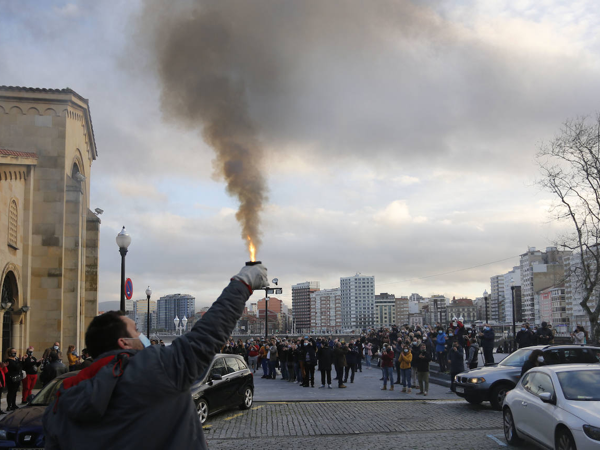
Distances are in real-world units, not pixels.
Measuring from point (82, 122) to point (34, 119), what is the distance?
11.3 ft

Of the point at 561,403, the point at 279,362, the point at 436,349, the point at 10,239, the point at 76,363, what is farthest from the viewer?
the point at 279,362

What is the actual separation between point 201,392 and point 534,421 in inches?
283

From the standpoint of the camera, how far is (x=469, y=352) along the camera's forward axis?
70.4ft

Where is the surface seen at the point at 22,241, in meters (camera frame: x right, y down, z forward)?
(-10.54, 0.61, 21.09)

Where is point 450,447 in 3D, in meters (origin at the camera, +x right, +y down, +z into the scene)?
(2.66, 3.92, 9.99)

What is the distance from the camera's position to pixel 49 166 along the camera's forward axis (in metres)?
22.3

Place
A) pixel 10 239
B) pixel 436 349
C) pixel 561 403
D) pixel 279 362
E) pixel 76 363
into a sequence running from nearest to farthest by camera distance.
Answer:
pixel 561 403 < pixel 76 363 < pixel 10 239 < pixel 436 349 < pixel 279 362

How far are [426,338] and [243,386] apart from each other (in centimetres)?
1632

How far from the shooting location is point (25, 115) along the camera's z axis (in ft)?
72.4

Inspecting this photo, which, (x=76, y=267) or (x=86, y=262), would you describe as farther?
(x=86, y=262)

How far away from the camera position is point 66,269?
74.9 feet

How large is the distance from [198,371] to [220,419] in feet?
40.6

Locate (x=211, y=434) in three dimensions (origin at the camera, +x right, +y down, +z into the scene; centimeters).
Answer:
(-188, 443, 1188)

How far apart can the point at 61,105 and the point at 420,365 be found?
17.2 metres

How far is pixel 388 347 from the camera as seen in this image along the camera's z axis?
1943 centimetres

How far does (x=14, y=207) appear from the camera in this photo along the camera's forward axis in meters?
20.0

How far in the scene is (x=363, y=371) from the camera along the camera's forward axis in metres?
30.6

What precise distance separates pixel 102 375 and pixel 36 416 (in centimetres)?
753

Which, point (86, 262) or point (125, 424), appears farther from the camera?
point (86, 262)

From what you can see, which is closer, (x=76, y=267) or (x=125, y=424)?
(x=125, y=424)

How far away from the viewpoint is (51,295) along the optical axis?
2166 cm

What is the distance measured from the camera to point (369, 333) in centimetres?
3886
